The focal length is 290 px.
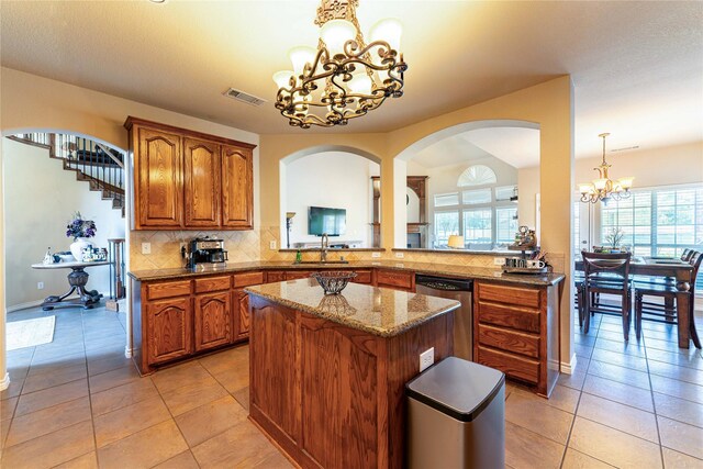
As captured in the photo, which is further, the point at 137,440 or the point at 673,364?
the point at 673,364

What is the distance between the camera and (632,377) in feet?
8.18

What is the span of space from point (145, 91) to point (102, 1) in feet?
4.03

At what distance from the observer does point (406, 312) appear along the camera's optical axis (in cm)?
137

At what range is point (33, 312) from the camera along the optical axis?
4637 millimetres

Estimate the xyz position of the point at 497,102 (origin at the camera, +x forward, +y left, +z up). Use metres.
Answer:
(3.03, -1.53, 1.39)

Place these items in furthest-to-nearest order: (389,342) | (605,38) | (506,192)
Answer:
(506,192)
(605,38)
(389,342)

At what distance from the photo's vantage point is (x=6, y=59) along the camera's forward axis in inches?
90.0

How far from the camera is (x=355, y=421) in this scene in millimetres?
1273

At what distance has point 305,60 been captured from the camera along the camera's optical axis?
1.69m

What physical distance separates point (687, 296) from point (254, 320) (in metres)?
4.40

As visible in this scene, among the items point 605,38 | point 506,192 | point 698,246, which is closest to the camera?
point 605,38

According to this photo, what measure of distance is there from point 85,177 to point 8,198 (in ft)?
3.76

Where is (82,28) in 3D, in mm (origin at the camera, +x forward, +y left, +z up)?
(1947, 1812, 1393)

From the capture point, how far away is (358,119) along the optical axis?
359 centimetres

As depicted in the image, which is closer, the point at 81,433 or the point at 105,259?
the point at 81,433

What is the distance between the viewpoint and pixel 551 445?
1735mm

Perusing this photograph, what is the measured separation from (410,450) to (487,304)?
5.31 feet

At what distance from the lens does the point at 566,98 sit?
261 centimetres

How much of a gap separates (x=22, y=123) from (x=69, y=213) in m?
3.98

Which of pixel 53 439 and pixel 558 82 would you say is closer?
pixel 53 439

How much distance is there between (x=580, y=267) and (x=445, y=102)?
3.04 meters

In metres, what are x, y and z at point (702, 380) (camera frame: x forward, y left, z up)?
(2.42, -2.94, -1.22)
